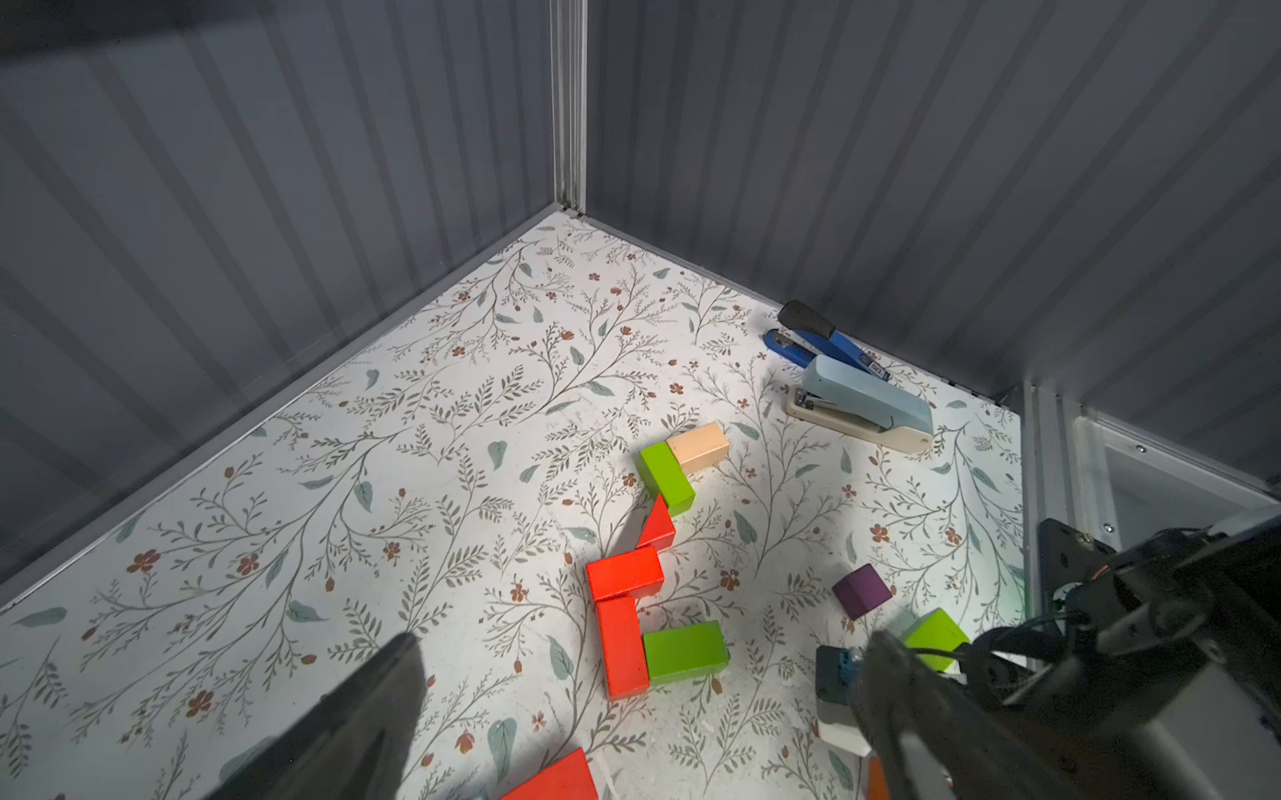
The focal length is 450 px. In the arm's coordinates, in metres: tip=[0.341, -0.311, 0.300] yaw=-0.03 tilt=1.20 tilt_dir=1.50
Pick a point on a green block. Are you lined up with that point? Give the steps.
Green block: at (687, 651)
Going straight down, the gripper lands at: (600, 771)
Error right in the picture: about 0.060 m
Error up in the picture: about 0.064 m
Picture right, in the arm's axes = (cos(yaw), sin(yaw)) = (cos(-0.03), sin(-0.03)) = (1.000, -0.030)
Picture up, in the arm's axes = (-sin(yaw), cos(yaw)) = (0.030, 1.000)
Move = error right * picture right + error up * picture up = 0.060 * (1.000, -0.030) + 0.064 * (0.030, 1.000) = (0.062, 0.062) m
Target = tip + move = (0.341, -0.311) + (0.062, 0.062) = (0.403, -0.249) m
Length of the move = sqrt(0.062^2 + 0.062^2) = 0.088 m
Lined up (within 0.02 m)? 0.088 >= 0.02, so no
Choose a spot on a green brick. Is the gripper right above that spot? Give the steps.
Green brick: at (931, 631)
Going straight down, the gripper lands at: (600, 771)
Error right in the picture: about 0.259 m
Error up in the picture: about 0.082 m
Picture right, in the arm's axes = (cos(yaw), sin(yaw)) = (cos(-0.03), sin(-0.03)) = (1.000, -0.030)
Picture up, in the arm's axes = (-sin(yaw), cos(yaw)) = (0.030, 1.000)
Move = error right * picture right + error up * picture up = 0.259 * (1.000, -0.030) + 0.082 * (0.030, 1.000) = (0.261, 0.074) m
Target = tip + move = (0.341, -0.311) + (0.261, 0.074) = (0.602, -0.237) m
Length of the move = sqrt(0.261^2 + 0.074^2) = 0.271 m
Lined up (within 0.02 m)? 0.271 >= 0.02, so no
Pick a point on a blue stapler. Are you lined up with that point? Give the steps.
Blue stapler: at (838, 398)
Going straight down, the gripper lands at: (600, 771)
Error right in the picture: about 0.237 m
Error up in the picture: about 0.295 m
Picture right, in the arm's axes = (cos(yaw), sin(yaw)) = (cos(-0.03), sin(-0.03)) = (1.000, -0.030)
Picture up, in the arm's axes = (-sin(yaw), cos(yaw)) = (0.030, 1.000)
Move = error right * picture right + error up * picture up = 0.237 * (1.000, -0.030) + 0.295 * (0.030, 1.000) = (0.246, 0.288) m
Target = tip + move = (0.341, -0.311) + (0.246, 0.288) = (0.587, -0.023) m
Length of the move = sqrt(0.246^2 + 0.288^2) = 0.379 m
Lined up (within 0.02 m)? 0.379 >= 0.02, so no
